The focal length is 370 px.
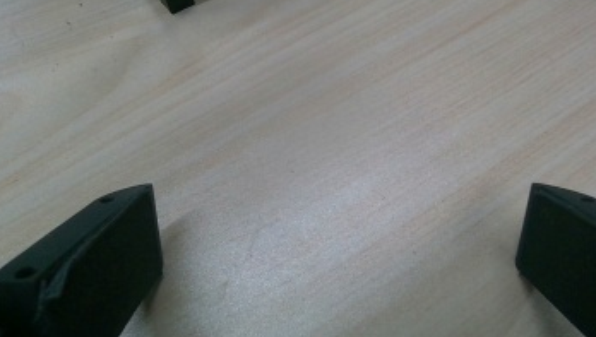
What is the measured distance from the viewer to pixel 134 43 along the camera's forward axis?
137 millimetres

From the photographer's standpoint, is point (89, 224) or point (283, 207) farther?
point (283, 207)

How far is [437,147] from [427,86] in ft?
0.079

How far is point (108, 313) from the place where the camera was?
6.8cm

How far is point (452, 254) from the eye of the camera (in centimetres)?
10.1

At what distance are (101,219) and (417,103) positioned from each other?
0.099 metres

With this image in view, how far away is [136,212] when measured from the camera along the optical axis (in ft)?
0.252

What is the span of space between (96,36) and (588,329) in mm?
166

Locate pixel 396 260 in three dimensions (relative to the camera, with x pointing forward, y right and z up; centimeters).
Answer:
(10.0, 2.7, -2.5)

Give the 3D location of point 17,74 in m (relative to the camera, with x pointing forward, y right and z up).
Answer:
(0.131, -0.098, 0.033)

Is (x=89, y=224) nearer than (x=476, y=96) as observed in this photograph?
Yes

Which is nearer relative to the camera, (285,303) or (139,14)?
(285,303)

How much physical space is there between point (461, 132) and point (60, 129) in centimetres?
12.9

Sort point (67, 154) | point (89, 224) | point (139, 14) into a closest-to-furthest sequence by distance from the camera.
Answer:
point (89, 224)
point (67, 154)
point (139, 14)

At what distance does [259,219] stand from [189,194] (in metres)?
0.023

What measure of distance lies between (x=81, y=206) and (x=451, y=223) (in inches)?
4.19

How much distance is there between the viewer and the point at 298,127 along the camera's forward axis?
120 mm

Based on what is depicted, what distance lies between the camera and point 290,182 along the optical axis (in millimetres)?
111

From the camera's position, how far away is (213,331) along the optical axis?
0.093 metres

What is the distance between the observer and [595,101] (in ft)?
0.404

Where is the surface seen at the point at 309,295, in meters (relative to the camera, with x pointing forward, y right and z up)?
(0.097, 0.003, -0.033)

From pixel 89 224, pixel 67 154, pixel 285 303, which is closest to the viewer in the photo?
pixel 89 224

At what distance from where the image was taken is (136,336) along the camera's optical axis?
0.305ft
